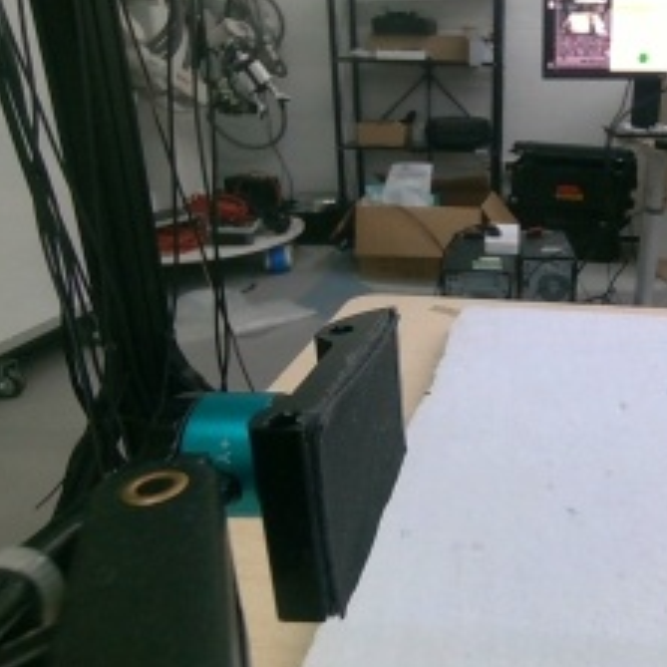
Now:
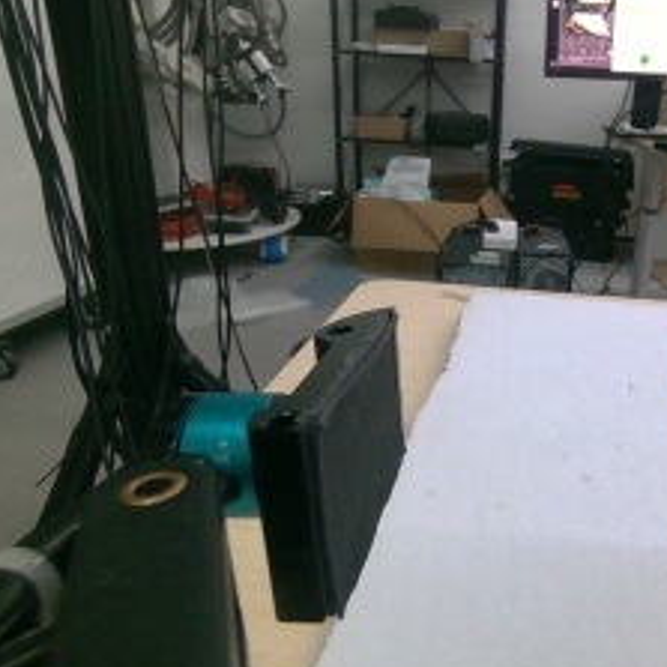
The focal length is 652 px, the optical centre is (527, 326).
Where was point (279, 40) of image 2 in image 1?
[278, 50]
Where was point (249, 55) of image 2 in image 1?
[248, 66]
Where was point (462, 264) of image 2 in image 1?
[463, 270]
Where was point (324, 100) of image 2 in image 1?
[324, 108]
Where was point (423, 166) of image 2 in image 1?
[424, 171]
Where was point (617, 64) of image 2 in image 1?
[615, 63]
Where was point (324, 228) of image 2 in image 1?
[327, 237]
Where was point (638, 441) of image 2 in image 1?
[629, 466]
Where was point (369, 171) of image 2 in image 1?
[371, 178]
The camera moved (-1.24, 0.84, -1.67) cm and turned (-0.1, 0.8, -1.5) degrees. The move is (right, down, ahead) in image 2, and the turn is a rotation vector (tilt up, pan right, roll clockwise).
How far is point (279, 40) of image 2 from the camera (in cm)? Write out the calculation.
Match in image 1: (278, 50)
Lens distortion: small
Corrected for the turn = (278, 50) rotated by (0.1, -0.8, 1.5) degrees = (275, 41)
Parallax in x = 275 - 279 = -4 px, too small to triangulate
Depth: about 292.2 cm
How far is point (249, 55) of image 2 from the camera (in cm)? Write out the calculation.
Match in image 1: (248, 66)
Lens distortion: small
Corrected for the turn = (248, 66) rotated by (0.1, -0.8, 1.5) degrees = (244, 56)
Parallax in x = 244 - 249 = -5 px, too small to triangulate
Depth: about 255.6 cm
